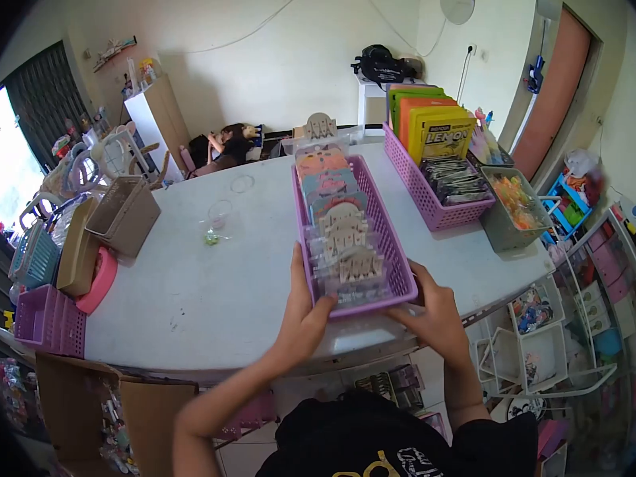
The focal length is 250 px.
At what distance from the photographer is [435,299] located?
0.231m

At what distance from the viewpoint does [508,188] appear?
1.062ft

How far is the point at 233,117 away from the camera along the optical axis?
6.790 ft

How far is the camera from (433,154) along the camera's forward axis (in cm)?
35.0

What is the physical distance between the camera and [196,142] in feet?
7.140

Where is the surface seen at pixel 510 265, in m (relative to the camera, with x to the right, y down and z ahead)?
(0.321, 0.049, 0.317)

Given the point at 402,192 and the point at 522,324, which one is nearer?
the point at 402,192

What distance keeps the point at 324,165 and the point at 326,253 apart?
0.113 metres

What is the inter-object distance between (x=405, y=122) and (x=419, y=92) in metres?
0.072

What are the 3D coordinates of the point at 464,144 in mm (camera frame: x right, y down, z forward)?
(252, -163, 345)

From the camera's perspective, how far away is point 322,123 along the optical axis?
314 mm

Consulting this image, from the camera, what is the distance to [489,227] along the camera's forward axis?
0.341 metres

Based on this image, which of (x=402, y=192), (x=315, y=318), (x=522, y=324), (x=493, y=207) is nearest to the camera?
(x=315, y=318)

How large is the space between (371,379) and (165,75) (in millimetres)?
2836

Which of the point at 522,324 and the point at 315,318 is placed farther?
the point at 522,324

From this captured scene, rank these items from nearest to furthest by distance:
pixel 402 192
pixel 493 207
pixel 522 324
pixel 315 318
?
pixel 315 318 < pixel 493 207 < pixel 402 192 < pixel 522 324

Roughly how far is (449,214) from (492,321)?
1.298 metres

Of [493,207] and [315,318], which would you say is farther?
[493,207]

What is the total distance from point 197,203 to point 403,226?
1.254ft

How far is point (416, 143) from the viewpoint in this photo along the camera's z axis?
337 mm

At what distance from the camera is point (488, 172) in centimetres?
34.1

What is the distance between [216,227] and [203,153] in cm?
216.6

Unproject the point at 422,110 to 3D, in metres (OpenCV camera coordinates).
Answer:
(0.154, -0.191, 0.307)
